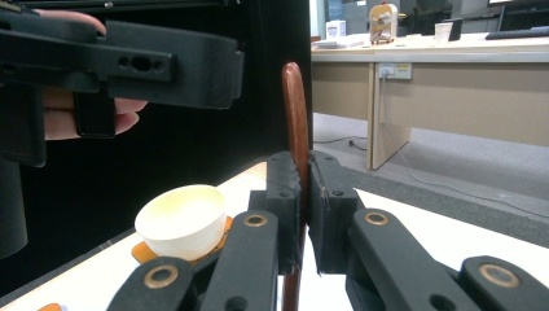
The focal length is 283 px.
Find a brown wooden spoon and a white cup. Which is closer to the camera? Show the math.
Brown wooden spoon: pixel (295, 123), depth ≈ 8.3 cm
White cup: pixel (184, 220), depth ≈ 43.5 cm
Depths: 8.3 < 43.5
Closer: brown wooden spoon
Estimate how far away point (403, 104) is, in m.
1.54
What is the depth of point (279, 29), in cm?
127.4
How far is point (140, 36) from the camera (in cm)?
9.3
